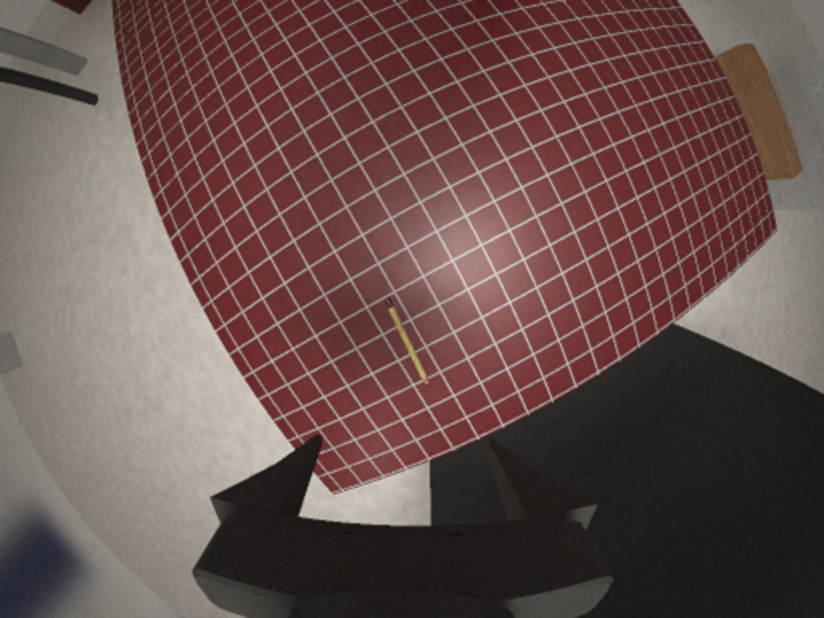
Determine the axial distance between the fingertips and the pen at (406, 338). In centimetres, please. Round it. 20 centimetres
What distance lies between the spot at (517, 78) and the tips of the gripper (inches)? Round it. 15 inches
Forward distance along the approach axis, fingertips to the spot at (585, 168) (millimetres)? 194 millimetres
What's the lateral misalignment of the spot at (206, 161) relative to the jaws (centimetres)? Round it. left 25 centimetres
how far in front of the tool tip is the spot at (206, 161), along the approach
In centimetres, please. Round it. 21 centimetres
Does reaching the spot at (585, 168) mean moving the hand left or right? right
